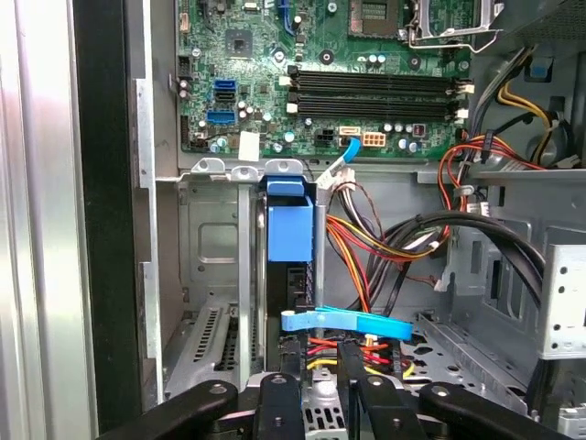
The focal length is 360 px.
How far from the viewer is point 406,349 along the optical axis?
0.286m

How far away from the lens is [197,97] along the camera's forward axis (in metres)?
0.294

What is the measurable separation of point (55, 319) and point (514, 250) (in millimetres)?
374

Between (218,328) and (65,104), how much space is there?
227 millimetres

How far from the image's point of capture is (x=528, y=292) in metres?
0.242

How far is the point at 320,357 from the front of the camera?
18.2 cm

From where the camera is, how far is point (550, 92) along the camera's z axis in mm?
330

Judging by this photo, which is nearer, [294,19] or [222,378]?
[222,378]

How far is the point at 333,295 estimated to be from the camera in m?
0.334

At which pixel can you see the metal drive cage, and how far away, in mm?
[215,276], 328 mm

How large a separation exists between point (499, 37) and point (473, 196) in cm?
12.8

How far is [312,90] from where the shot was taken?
0.296 meters

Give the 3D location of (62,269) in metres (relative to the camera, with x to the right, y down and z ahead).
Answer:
(-0.203, 0.040, 0.317)

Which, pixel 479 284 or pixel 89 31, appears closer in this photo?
pixel 89 31

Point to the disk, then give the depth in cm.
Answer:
[288,234], 17.3 cm

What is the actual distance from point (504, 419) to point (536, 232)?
181 mm

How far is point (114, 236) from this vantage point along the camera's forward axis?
14.9cm

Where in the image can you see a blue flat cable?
(343, 321)

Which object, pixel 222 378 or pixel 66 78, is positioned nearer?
pixel 222 378

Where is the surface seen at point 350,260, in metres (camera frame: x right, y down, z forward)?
(0.043, 0.027, 0.271)
